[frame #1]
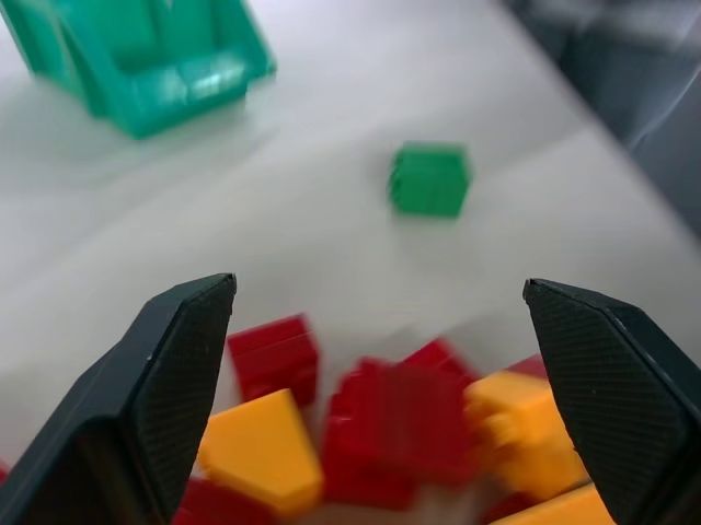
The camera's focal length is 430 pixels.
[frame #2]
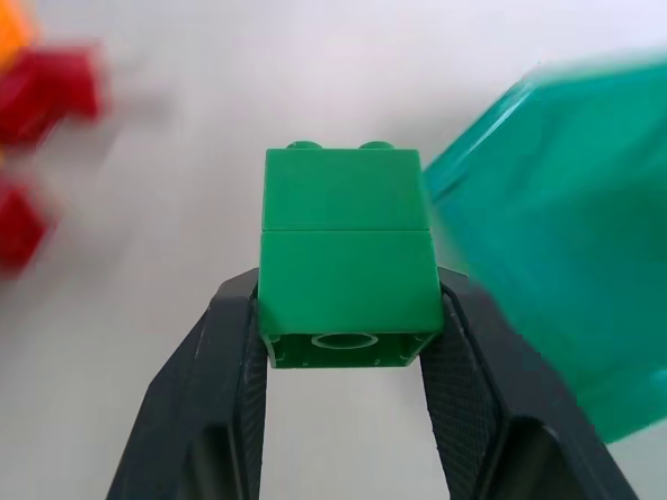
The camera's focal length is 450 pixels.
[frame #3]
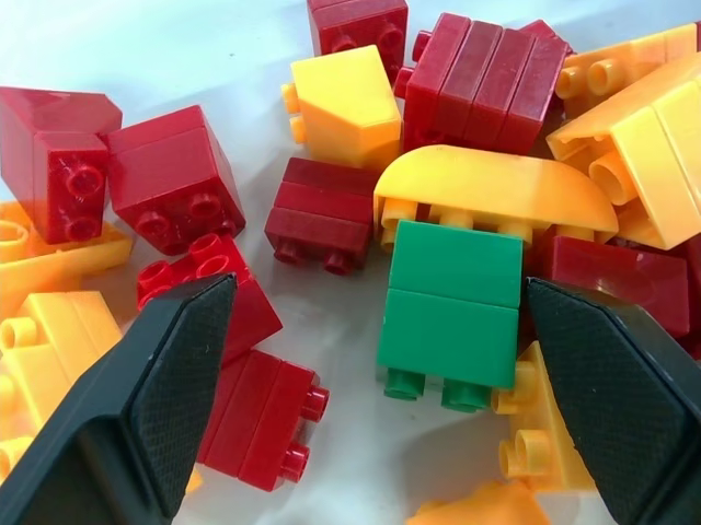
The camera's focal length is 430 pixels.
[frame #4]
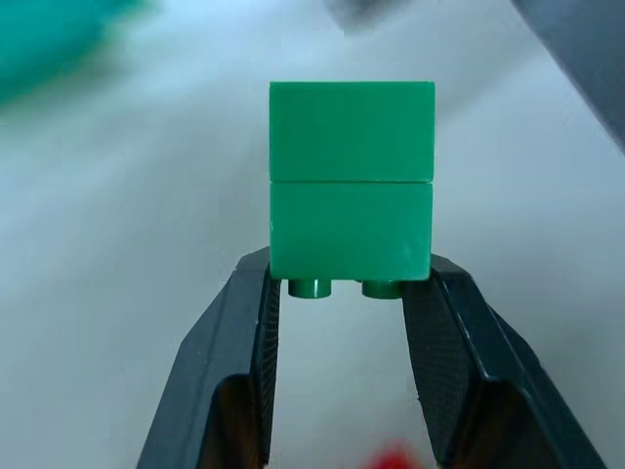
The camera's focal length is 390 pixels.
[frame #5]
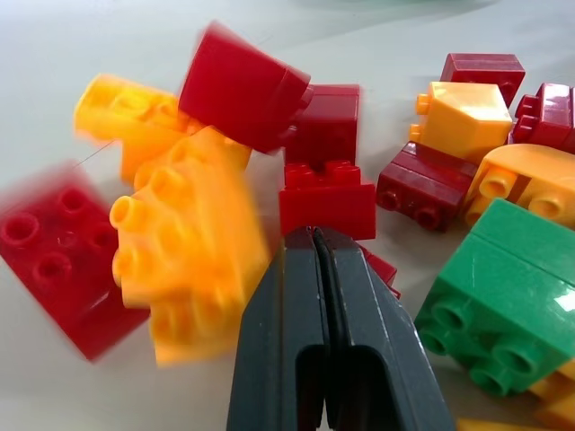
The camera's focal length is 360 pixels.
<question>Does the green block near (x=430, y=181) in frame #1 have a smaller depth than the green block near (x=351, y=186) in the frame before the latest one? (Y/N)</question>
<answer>N</answer>
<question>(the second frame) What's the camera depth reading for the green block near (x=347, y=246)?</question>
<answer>Approx. 3.3 in</answer>
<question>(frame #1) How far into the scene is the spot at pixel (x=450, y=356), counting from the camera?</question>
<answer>Approx. 6.6 in</answer>
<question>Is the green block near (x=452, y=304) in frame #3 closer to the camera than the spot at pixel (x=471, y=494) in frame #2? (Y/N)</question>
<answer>N</answer>
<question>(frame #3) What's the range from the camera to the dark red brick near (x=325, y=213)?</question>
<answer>Approx. 4.8 in</answer>
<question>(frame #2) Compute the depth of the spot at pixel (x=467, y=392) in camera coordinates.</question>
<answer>Approx. 2.6 in</answer>
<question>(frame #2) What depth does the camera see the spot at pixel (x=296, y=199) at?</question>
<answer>Approx. 3.5 in</answer>
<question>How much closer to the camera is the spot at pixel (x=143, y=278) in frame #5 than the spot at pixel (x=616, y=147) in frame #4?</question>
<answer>5.1 in</answer>
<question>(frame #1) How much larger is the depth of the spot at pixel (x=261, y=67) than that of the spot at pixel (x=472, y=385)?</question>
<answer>Approx. 5.4 in</answer>
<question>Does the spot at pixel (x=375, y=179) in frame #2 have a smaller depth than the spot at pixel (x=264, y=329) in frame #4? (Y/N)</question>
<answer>N</answer>
